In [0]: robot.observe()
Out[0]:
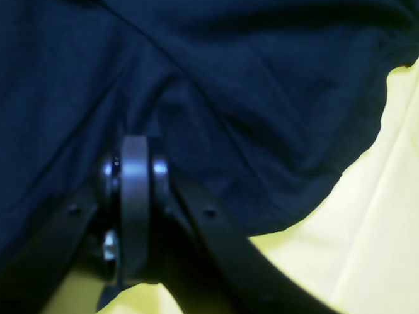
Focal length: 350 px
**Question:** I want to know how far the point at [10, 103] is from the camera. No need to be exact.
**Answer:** Around 158 mm.

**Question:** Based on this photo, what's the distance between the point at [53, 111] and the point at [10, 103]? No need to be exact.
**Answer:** Estimated: 22 mm.

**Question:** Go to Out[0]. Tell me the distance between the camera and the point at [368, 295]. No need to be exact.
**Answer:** Looks like 347 mm.

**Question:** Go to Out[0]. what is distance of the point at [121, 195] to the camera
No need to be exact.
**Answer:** The camera is 88 mm from the point at [121, 195].

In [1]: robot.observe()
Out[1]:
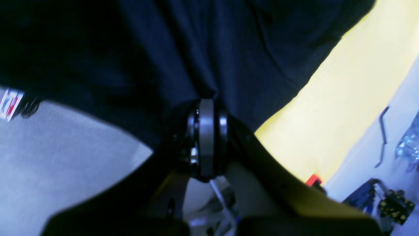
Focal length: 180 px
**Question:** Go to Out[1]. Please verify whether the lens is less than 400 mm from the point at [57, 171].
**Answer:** no

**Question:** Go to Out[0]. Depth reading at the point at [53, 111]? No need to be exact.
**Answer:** Estimated at 173 mm.

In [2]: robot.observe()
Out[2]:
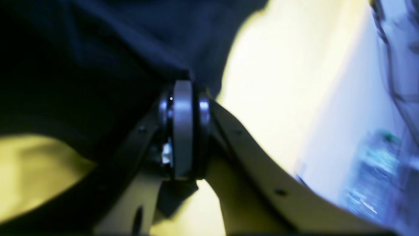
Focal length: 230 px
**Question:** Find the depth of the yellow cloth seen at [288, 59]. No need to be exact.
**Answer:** The depth is 347 mm.

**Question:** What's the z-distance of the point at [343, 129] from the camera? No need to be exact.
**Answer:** The camera is 505 mm from the point at [343, 129].

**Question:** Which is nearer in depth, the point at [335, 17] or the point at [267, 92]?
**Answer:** the point at [267, 92]

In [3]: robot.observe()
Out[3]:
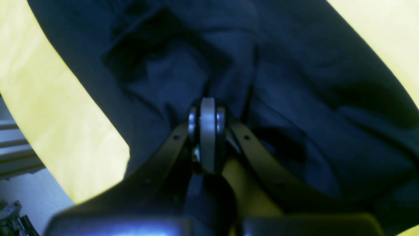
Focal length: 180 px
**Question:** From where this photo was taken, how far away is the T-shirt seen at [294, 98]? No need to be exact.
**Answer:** 129 mm, roughly.

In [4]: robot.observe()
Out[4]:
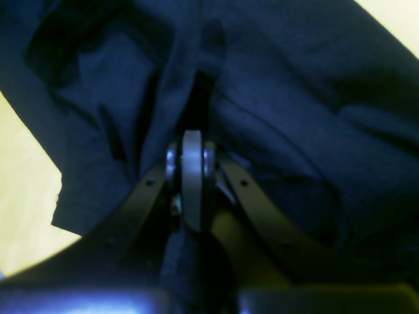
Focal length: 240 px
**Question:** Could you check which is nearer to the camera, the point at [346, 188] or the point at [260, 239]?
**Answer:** That's the point at [260, 239].

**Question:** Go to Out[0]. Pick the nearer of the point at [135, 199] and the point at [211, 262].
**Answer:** The point at [211, 262] is closest.

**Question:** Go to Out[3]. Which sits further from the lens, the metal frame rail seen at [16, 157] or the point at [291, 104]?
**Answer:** Looks like the metal frame rail seen at [16, 157].

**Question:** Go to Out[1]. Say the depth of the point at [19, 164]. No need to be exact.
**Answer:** Around 752 mm.

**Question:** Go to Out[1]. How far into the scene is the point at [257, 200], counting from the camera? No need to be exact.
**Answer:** Its depth is about 63 mm.

